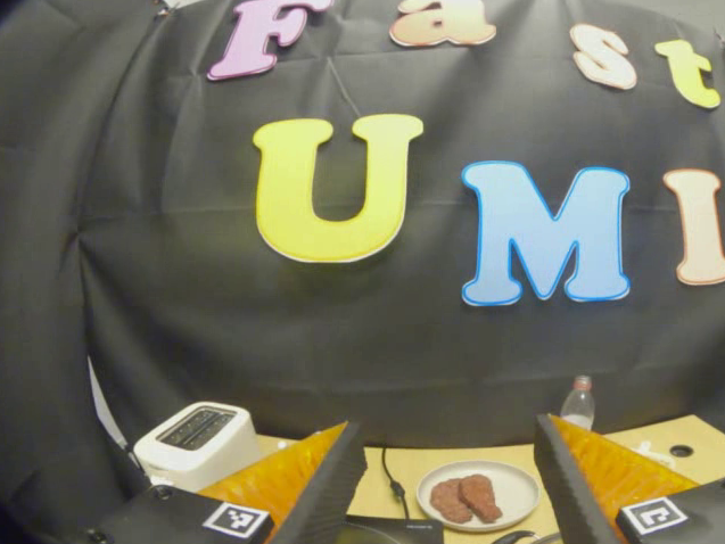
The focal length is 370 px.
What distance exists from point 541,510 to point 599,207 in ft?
2.18

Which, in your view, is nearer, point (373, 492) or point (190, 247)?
point (373, 492)

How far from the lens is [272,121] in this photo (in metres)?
0.72

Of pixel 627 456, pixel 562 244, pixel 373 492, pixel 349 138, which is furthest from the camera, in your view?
pixel 349 138

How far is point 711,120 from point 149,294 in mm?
1531

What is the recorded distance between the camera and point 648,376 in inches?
23.05

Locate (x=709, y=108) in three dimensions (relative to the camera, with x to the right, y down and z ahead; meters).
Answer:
(0.914, -0.525, 0.544)

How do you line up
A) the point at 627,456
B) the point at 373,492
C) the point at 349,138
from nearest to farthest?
1. the point at 627,456
2. the point at 373,492
3. the point at 349,138

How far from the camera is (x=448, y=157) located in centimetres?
66.1

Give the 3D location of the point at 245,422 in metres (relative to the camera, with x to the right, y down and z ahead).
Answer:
(-0.219, 0.295, 0.568)

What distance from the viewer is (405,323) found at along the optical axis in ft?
2.27

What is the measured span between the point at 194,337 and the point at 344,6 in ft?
3.39

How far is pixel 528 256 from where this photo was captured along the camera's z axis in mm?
637

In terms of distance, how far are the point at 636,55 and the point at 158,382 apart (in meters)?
1.60

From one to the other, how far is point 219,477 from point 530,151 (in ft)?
2.85

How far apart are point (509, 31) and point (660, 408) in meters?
1.12

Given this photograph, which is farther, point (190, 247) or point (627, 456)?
point (190, 247)

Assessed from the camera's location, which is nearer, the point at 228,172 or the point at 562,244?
the point at 562,244

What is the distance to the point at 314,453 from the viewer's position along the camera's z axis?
12.3 cm

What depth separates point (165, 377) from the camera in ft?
2.59

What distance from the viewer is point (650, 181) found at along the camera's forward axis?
0.58 metres

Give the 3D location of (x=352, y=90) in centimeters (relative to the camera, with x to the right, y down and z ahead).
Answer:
(-4.1, -44.4, 70.3)

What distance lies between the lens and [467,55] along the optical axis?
0.67m
